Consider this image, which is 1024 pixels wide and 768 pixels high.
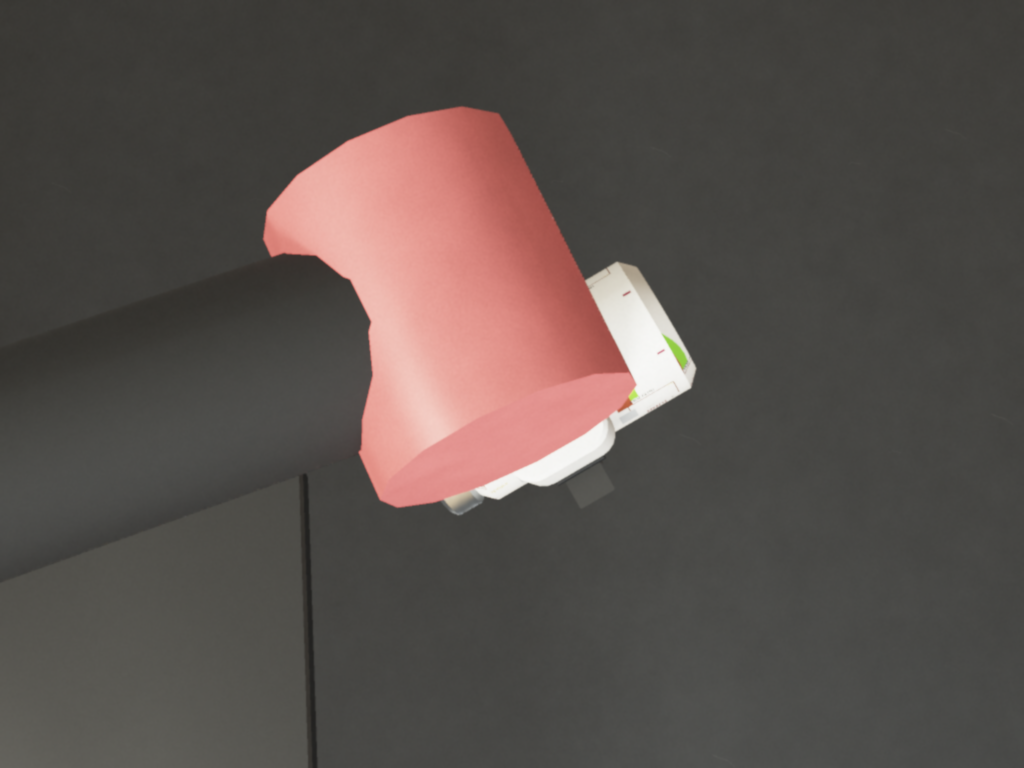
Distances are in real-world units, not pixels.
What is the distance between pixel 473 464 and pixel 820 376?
127.3 centimetres

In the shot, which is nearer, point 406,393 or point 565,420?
point 406,393

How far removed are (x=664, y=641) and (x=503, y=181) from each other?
1.21 meters

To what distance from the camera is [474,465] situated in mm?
488

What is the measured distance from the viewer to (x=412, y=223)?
457mm

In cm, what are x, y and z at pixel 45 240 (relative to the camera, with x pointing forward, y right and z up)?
(175.3, -50.1, 15.4)

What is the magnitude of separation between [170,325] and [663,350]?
27.7cm

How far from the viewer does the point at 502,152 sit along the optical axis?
480 mm

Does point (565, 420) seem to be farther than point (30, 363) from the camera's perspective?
Yes

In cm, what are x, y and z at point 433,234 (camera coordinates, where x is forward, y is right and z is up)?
(45.6, -2.2, 4.2)

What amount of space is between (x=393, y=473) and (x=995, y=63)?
1529mm

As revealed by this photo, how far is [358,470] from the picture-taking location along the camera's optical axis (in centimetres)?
168.2

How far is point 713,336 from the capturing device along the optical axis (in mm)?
1726

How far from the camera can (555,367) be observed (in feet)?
1.47

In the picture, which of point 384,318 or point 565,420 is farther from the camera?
point 565,420

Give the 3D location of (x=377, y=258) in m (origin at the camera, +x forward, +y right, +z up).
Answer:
(0.457, -0.038, 0.035)

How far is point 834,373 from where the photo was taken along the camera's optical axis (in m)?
1.72

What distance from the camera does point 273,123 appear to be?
1.79 meters

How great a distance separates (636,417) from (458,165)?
26.1cm

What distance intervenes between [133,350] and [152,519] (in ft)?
0.16

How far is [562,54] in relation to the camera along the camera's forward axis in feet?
5.98
